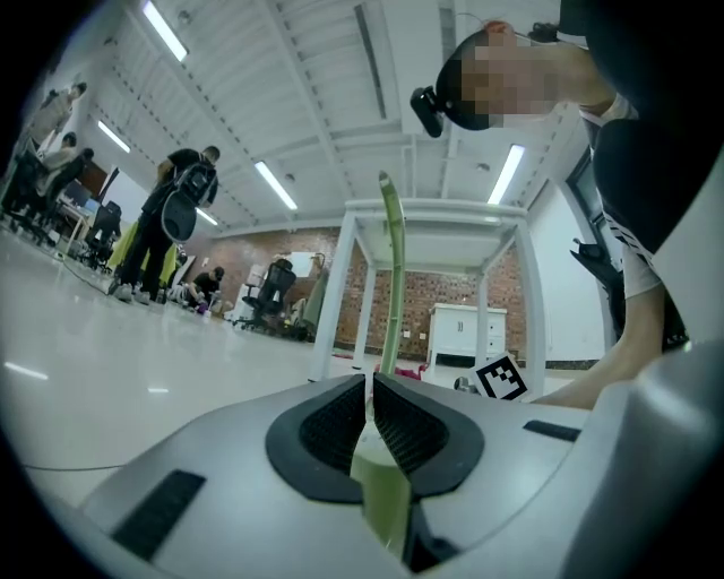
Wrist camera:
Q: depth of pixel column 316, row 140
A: 213.9 centimetres
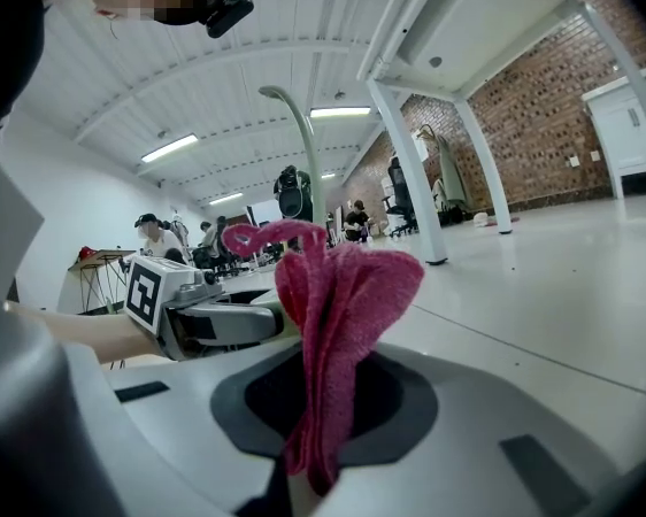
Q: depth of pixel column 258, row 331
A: 11.6 centimetres
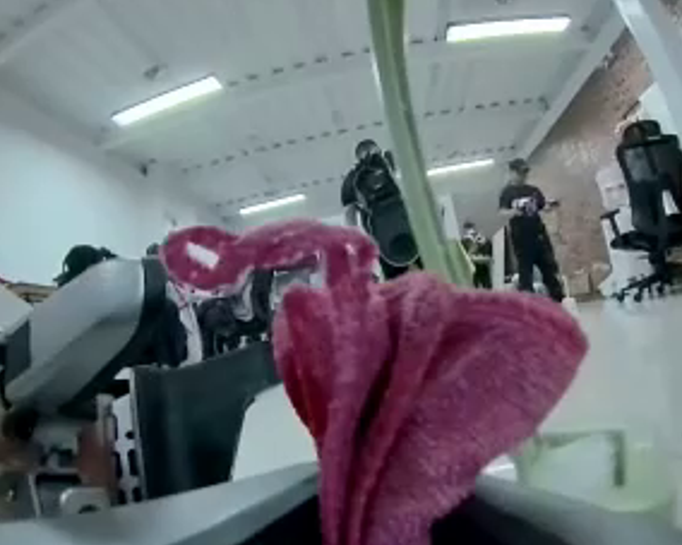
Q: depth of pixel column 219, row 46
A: 304.1 centimetres
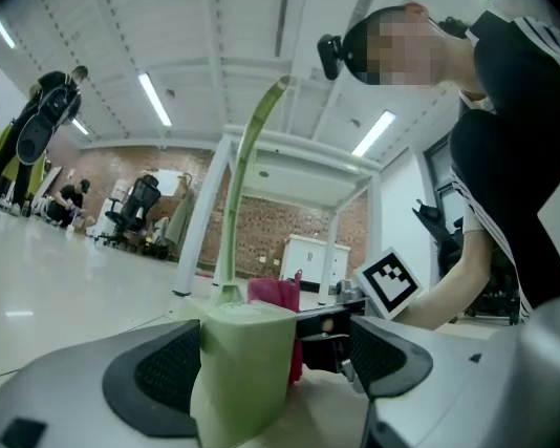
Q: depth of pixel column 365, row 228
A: 314.2 centimetres
